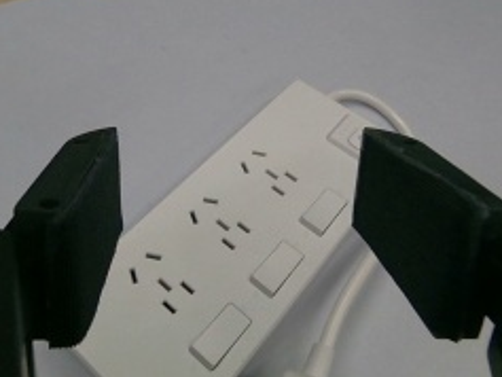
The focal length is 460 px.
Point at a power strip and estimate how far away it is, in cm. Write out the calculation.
Pixel: (236, 231)
Edges: (162, 201), (293, 302)
Span in the image = √((293 − 162)² + (302 − 201)²) = 165 px
True span ≈ 8.5 cm
Distance from the camera = focal length × true span / span in the image = 460 × 8.5 / 165 = 23.7 cm
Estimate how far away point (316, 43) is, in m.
0.371
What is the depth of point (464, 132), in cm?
32.4
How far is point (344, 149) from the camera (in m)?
0.276
